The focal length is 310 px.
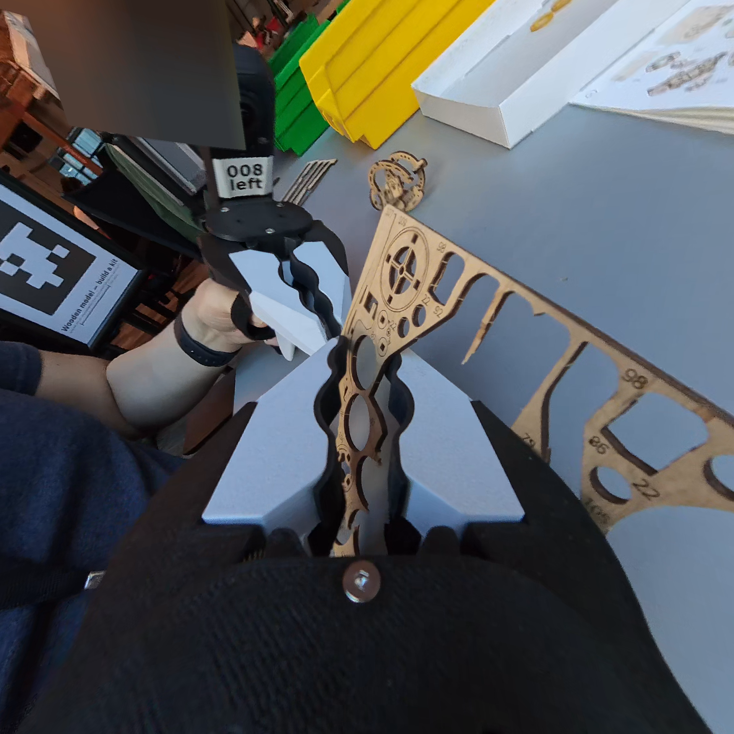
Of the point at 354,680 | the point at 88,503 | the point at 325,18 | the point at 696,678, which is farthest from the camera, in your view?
the point at 325,18

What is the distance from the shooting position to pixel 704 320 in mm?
126

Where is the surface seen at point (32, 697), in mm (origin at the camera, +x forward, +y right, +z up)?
(155, -168, -167)

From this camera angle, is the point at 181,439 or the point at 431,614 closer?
the point at 431,614

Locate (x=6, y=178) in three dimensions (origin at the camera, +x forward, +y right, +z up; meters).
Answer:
(0.552, -0.646, 0.338)

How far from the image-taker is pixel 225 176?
206mm

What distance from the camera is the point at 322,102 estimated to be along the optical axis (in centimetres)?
47.6

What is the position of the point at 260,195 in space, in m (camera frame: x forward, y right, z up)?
(0.232, -0.080, 0.129)

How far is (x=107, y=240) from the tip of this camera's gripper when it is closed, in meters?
0.805

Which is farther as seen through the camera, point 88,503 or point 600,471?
point 88,503

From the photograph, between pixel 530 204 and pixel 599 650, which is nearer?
pixel 599 650

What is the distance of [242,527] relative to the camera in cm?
6.2

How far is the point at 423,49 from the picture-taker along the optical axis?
1.129ft

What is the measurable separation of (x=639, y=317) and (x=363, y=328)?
0.413 ft

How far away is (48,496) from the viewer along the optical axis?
0.208 meters

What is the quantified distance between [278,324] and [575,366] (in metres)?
0.150

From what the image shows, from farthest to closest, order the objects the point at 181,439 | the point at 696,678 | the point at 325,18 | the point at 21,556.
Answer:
the point at 325,18, the point at 181,439, the point at 21,556, the point at 696,678

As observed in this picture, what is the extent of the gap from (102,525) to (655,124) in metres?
0.442

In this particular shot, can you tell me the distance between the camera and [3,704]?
0.145m

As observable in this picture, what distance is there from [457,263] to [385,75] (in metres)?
0.292

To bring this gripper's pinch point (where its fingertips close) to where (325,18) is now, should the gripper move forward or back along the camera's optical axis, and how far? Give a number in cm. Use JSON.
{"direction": "forward", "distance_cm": 110.6}

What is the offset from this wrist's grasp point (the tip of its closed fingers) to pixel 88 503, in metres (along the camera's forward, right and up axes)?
(0.071, -0.201, -0.112)

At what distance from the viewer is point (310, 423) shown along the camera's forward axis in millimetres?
87

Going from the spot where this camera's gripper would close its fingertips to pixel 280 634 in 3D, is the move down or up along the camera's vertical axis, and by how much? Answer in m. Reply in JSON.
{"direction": "down", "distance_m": 0.052}

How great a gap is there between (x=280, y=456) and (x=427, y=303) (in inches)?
2.68

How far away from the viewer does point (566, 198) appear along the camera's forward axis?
194 mm
